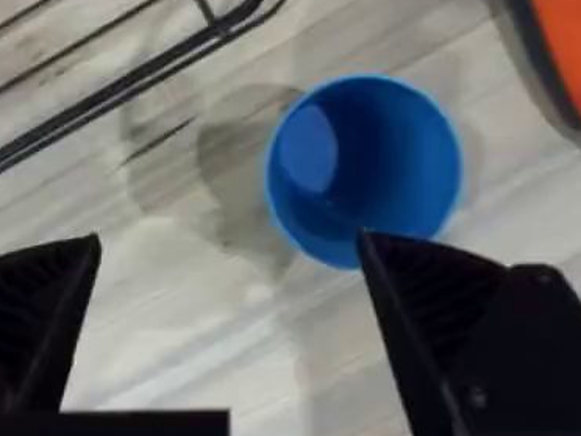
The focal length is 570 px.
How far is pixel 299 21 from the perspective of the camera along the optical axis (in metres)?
0.30

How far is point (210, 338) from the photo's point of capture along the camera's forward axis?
0.34 meters

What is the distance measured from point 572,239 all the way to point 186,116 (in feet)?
0.75

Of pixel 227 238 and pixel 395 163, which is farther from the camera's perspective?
pixel 227 238

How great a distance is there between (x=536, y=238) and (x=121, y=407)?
0.26 metres

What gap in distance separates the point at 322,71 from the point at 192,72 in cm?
7.0

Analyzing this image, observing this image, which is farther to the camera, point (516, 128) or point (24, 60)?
point (516, 128)

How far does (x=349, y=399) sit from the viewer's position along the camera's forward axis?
0.36m

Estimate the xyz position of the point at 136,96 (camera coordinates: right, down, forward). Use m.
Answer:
(-0.085, -0.067, 0.304)

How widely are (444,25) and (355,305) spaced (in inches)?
6.40

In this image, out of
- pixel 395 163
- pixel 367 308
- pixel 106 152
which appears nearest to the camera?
pixel 395 163

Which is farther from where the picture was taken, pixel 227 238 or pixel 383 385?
pixel 383 385

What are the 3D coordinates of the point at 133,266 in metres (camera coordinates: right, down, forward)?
(-0.092, 0.028, 0.325)

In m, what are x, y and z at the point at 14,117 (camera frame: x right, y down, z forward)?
(-0.152, -0.055, 0.299)

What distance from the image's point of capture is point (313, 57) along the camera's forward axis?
0.31m

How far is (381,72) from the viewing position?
0.32 m

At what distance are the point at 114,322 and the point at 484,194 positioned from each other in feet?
0.74

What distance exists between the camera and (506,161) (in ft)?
1.09

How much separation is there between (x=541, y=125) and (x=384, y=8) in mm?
107

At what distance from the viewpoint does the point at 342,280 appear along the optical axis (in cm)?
33.9

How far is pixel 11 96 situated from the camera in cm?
29.7

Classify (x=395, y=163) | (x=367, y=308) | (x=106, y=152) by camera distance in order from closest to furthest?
1. (x=395, y=163)
2. (x=106, y=152)
3. (x=367, y=308)

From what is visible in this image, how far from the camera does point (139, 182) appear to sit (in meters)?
0.32
